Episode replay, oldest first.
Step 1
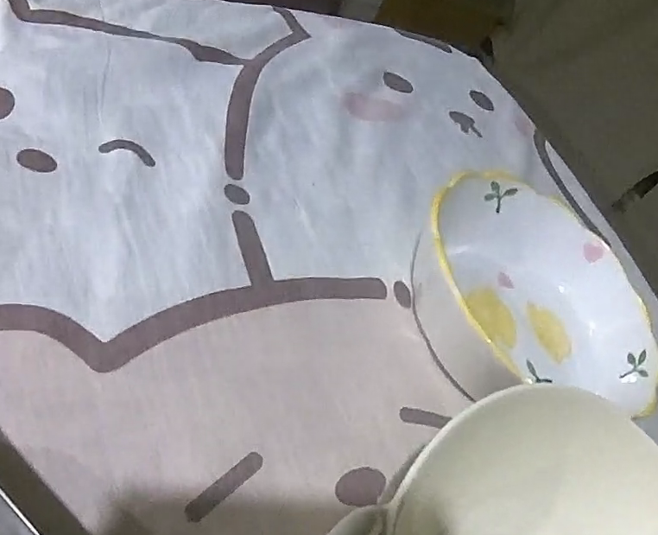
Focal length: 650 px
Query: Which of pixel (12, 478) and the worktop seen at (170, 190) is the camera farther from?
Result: worktop seen at (170, 190)
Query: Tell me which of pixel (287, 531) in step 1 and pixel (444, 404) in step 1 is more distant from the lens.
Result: pixel (444, 404) in step 1
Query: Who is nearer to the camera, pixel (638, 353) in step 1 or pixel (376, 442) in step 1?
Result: pixel (376, 442) in step 1
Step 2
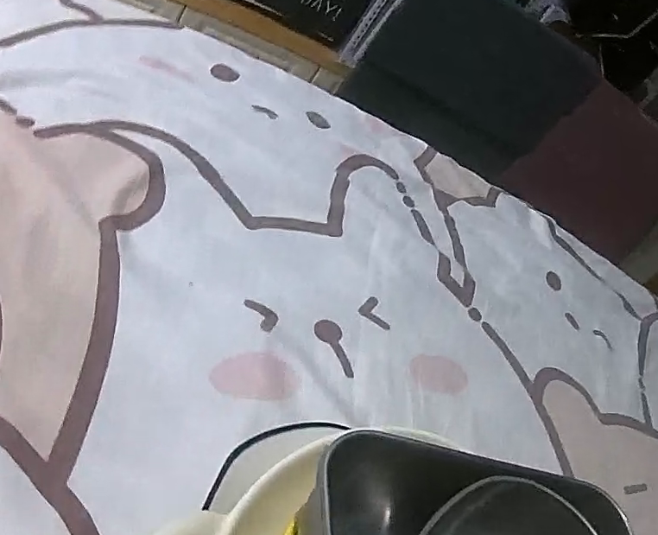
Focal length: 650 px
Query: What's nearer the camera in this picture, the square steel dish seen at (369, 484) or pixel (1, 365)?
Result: square steel dish seen at (369, 484)
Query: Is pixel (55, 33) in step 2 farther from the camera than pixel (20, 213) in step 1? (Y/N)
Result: Y
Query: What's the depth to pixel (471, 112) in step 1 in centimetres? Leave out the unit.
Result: 48.8
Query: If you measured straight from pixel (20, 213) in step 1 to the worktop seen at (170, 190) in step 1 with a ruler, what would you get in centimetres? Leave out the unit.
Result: 7.1
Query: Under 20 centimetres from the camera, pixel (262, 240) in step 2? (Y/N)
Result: N
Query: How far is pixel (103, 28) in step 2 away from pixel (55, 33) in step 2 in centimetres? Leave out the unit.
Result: 4.8
